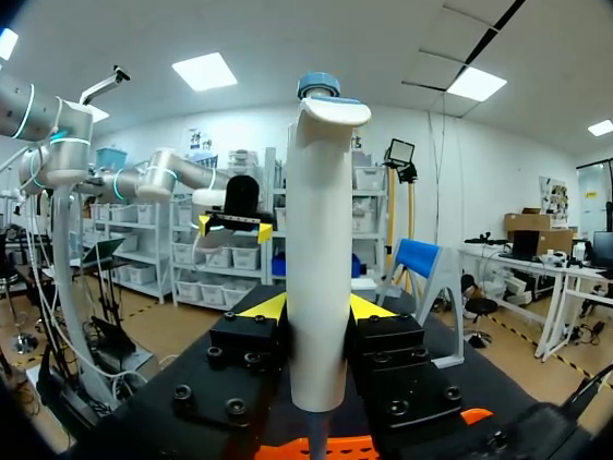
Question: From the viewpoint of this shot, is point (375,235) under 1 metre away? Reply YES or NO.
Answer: NO

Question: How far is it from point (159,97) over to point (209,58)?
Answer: It's about 1.23 metres.

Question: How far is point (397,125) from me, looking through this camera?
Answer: 2.61 metres.

